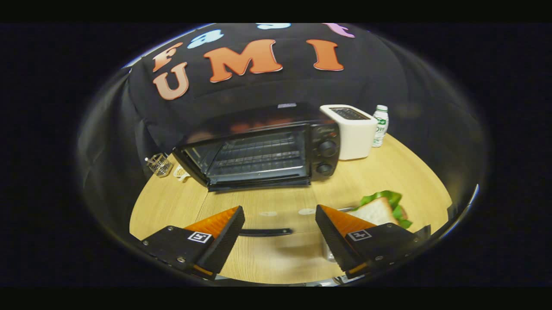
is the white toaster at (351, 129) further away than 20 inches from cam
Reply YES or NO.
NO.
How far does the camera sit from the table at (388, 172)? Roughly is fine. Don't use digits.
Fourteen inches.
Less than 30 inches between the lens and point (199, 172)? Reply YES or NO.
YES.
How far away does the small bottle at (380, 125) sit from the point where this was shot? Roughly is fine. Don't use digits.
Fifteen inches.
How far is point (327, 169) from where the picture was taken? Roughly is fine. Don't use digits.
Twelve inches.
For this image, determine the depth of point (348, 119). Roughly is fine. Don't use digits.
Thirteen inches.
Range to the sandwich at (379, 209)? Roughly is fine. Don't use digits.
Six inches.
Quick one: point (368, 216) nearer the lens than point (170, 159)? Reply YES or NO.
YES.
